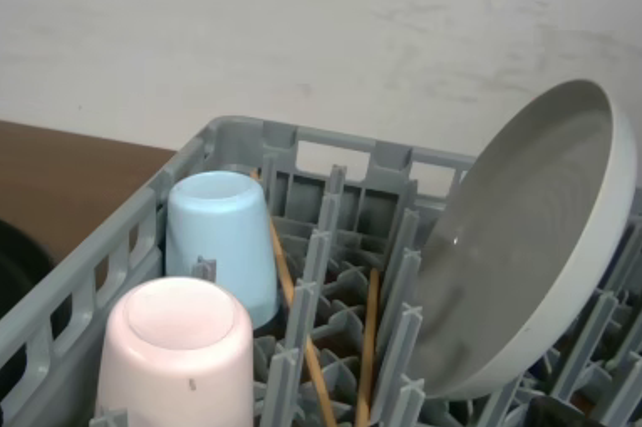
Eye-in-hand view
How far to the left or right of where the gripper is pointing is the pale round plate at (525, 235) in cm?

14.1 right

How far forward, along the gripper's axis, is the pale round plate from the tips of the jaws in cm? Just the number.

18.9

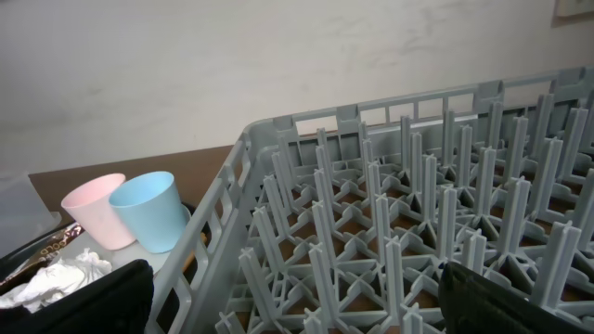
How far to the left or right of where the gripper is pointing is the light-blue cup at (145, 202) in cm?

16.6 left

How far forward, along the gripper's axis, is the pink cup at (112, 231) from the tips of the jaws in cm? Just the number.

24.3

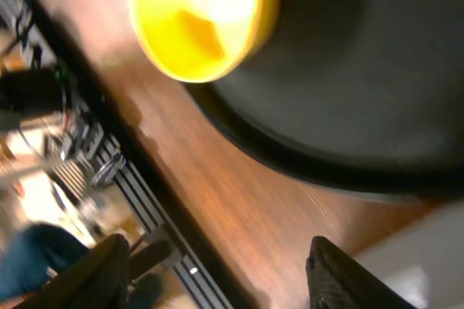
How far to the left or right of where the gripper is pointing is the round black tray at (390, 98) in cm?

11.5 right

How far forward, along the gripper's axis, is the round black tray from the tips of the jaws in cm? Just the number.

14.1

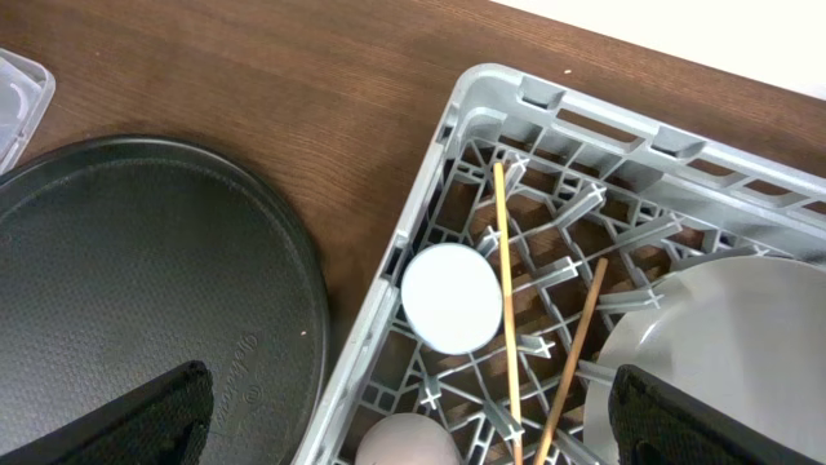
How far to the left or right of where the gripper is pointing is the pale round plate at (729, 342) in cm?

22.3 right

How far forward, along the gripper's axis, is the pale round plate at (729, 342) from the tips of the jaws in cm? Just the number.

16.1

